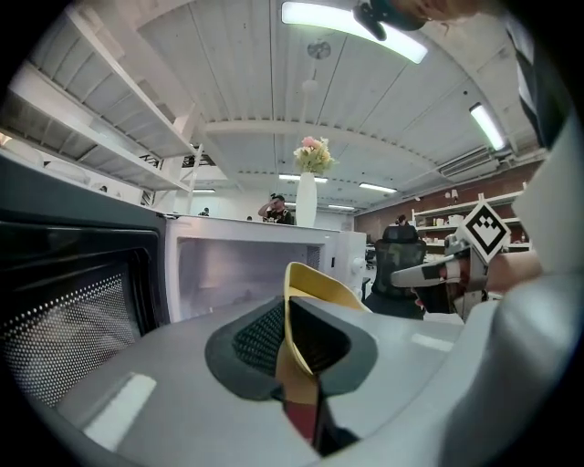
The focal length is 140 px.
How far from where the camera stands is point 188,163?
372.7 centimetres

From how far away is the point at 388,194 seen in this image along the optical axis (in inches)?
150.69

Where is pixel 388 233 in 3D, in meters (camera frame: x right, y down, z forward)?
(1.015, 0.033, 1.226)

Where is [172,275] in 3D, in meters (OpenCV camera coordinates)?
(-0.164, 0.064, 0.154)

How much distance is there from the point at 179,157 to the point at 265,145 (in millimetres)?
1747

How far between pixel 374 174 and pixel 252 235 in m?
4.211

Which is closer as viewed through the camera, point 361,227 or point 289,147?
point 289,147

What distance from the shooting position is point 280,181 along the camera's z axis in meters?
4.145

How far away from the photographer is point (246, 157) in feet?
10.081

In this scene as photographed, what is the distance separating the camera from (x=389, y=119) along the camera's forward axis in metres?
1.526

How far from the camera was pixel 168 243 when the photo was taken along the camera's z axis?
0.150m

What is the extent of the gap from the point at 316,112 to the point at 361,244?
2.340m

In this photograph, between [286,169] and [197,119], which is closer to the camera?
[197,119]

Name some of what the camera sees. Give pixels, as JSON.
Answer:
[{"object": "yellow wall", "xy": [314, 283]}]

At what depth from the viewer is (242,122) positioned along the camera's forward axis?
6.262 feet

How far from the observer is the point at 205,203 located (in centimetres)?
411.9

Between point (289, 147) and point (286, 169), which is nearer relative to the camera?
point (289, 147)

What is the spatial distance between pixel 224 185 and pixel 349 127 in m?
3.839
